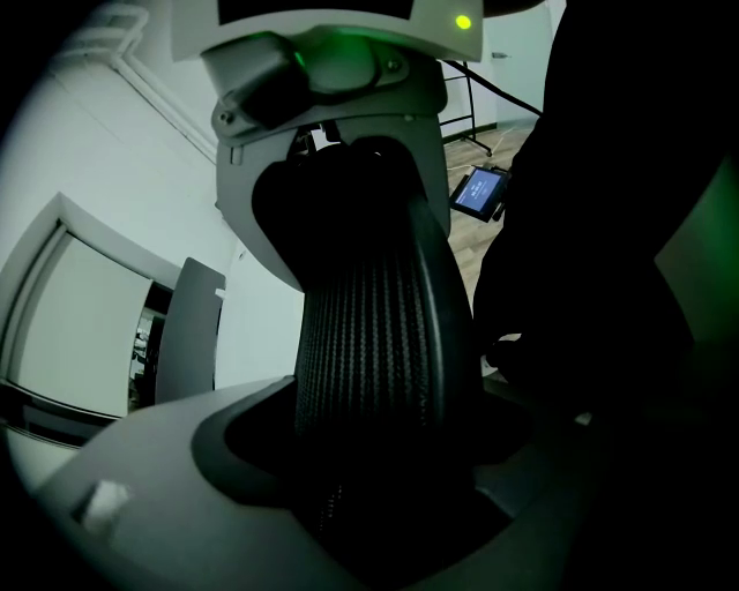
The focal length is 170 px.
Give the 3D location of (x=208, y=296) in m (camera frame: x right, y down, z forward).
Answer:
(-0.829, 0.011, 0.703)

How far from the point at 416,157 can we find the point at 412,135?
0.033 feet

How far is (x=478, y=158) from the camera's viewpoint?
1289 millimetres

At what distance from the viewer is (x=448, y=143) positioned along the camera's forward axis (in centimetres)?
155.8

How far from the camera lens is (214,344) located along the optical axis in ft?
2.145

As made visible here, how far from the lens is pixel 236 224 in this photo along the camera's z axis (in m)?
0.077

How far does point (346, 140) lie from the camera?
0.200ft

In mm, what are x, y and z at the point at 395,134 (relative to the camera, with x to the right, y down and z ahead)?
(11, -70, 60)

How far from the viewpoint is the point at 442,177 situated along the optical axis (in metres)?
0.076

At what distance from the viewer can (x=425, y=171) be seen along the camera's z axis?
2.85 inches

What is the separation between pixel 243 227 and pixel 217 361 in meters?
0.942

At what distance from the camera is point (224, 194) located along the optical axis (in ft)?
0.212

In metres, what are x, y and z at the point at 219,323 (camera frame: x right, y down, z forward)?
(-0.782, 0.156, 0.735)

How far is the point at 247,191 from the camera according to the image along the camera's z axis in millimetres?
64
